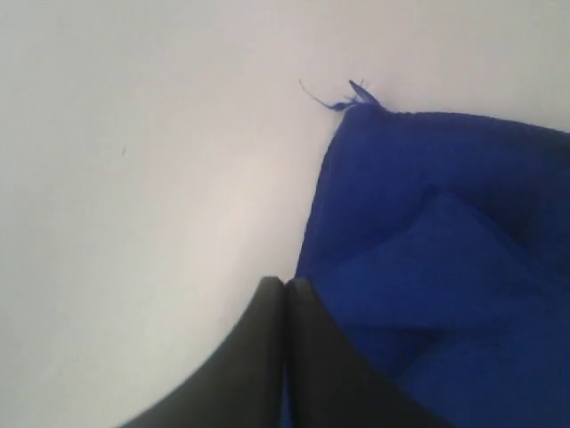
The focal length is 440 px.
Say whether the blue towel at pixel (434, 256) is less than 85 millimetres from the pincer tips. (Y/N)
=> N
